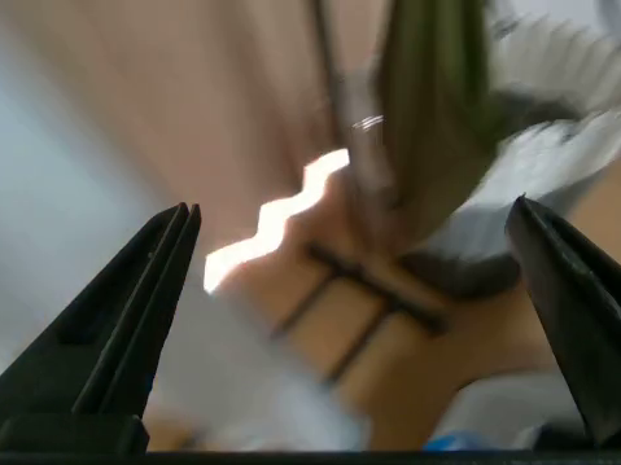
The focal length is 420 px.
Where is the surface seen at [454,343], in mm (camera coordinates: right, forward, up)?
(300, 865, -232)

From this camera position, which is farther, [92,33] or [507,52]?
[507,52]

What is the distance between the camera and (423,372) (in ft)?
2.76

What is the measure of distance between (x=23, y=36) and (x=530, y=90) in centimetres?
84.2

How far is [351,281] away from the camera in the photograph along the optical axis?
99.2 cm

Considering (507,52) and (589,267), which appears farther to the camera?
(507,52)

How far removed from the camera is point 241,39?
72.6 cm

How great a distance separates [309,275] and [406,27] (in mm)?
673

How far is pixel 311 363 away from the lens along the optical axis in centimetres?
89.6

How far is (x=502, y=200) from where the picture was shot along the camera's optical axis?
630mm

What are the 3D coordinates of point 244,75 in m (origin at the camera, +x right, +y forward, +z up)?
(-0.120, 0.767, 0.286)

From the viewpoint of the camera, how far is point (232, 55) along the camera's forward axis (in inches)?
28.66

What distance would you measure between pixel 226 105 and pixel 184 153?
4.55 inches

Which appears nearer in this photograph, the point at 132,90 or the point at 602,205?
the point at 132,90

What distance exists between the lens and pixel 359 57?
3.143ft

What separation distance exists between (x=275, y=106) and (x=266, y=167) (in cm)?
13.5

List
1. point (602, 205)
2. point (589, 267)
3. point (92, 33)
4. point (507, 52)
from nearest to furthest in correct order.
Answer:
point (589, 267), point (92, 33), point (507, 52), point (602, 205)

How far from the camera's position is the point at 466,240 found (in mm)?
746

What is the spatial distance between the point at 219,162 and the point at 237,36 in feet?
0.76

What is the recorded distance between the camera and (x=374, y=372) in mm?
857

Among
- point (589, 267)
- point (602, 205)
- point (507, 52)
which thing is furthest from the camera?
point (602, 205)

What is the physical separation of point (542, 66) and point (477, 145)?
40.5 centimetres

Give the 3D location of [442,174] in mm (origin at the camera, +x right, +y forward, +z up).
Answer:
(184, 579, 81)
